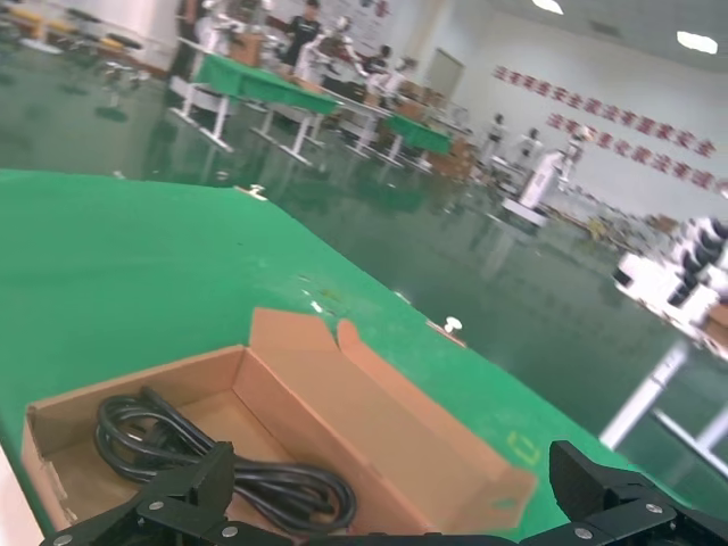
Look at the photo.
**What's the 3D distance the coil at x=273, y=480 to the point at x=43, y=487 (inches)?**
about 5.5 in

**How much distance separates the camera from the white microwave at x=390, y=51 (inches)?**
not in view

